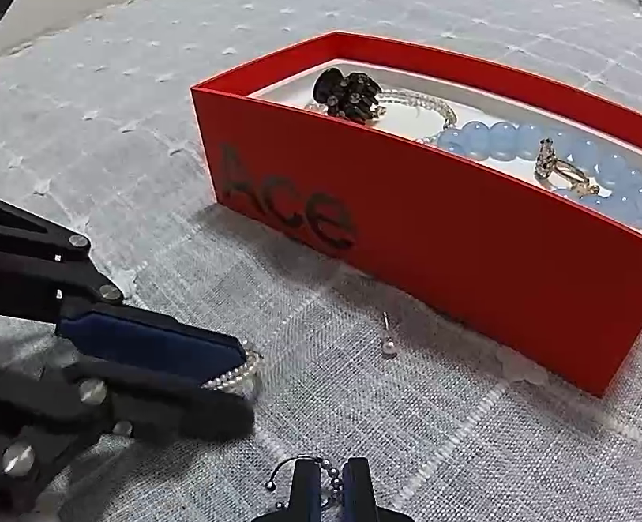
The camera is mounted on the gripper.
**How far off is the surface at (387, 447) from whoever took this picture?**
12.4 cm

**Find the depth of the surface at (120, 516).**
11.3 cm

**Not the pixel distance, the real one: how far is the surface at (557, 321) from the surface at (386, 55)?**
15.5 cm

